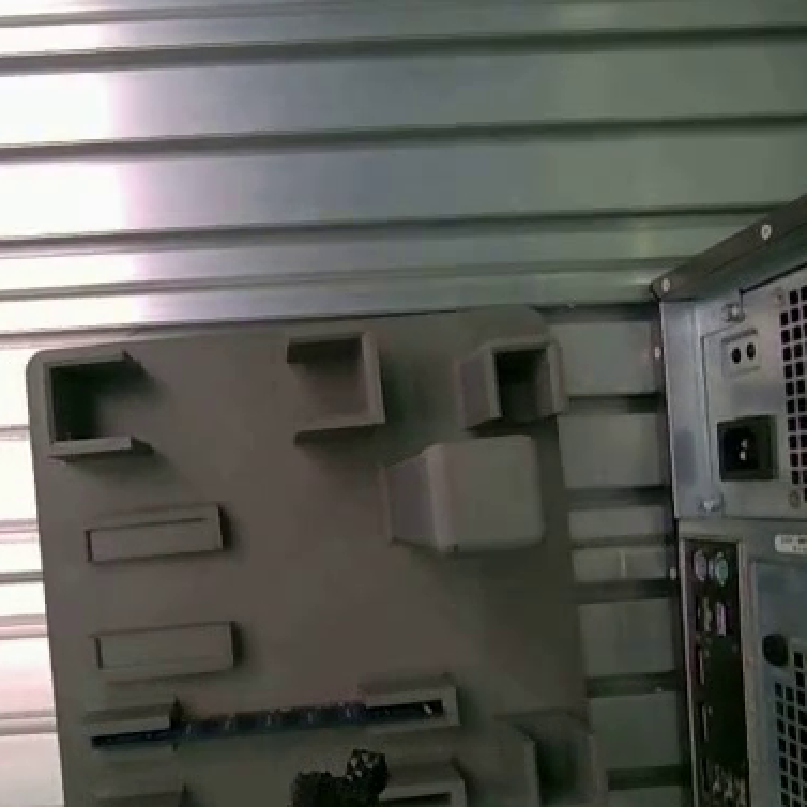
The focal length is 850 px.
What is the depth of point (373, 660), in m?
0.348
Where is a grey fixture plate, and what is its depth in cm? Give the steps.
Location: (262, 531)
Edge pixels: (47, 602), (567, 554)
Apparent size = √((567 − 47)² + (602 − 554)²) = 522 px
Physical size ≈ 21.6 cm
Depth = focal length × physical size / apparent size = 850 × 21.6 / 522 = 35.2 cm
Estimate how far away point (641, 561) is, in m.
0.359
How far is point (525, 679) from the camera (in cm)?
35.0
